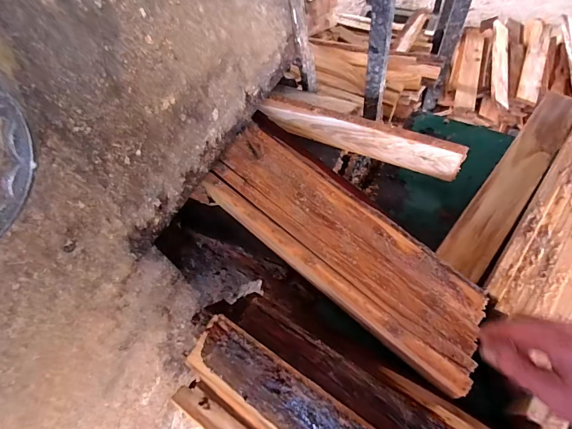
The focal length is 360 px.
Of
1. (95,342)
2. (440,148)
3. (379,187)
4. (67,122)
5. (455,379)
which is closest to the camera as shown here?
(67,122)

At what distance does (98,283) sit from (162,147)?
181 mm

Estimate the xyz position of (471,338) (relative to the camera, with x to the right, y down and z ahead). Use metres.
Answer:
(0.220, 0.146, 0.407)

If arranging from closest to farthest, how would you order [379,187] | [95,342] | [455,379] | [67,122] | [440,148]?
1. [67,122]
2. [455,379]
3. [95,342]
4. [440,148]
5. [379,187]

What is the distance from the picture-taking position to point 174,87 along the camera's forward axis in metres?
0.434

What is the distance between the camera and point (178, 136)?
0.470 metres

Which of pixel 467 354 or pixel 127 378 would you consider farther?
pixel 127 378

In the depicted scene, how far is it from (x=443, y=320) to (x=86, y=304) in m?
0.428

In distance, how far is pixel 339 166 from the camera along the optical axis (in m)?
0.660

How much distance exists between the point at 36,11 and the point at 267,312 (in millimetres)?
373

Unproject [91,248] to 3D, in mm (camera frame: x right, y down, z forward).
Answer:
(-218, 39, 417)

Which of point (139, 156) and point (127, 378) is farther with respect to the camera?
point (127, 378)

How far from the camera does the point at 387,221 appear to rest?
50.0 centimetres

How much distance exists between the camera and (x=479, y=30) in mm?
1498

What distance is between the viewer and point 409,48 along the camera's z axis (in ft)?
4.797

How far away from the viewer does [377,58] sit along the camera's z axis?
73.1cm

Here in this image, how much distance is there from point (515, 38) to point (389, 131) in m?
1.339

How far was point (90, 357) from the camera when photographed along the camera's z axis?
47.4cm

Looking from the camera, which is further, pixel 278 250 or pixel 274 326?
pixel 278 250

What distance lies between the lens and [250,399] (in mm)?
420

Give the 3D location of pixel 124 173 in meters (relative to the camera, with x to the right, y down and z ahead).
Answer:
(-0.181, -0.046, 0.417)

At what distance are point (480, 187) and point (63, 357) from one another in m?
0.660

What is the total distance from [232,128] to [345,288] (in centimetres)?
30.7
